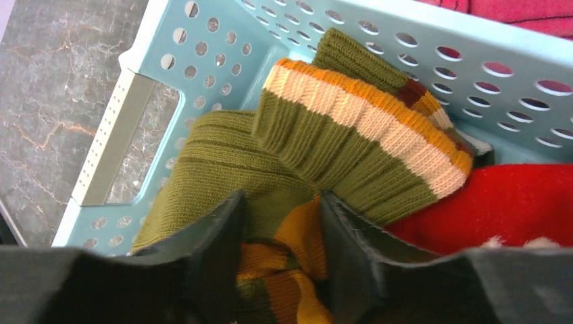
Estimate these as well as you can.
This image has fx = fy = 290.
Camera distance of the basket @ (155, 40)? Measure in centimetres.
Approx. 14.5 cm.

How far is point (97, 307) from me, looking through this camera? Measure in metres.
Approx. 0.040 m.

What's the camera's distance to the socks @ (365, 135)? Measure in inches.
Approx. 4.0 in.

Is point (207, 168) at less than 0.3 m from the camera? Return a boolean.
True

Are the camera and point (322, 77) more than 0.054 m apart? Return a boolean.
True

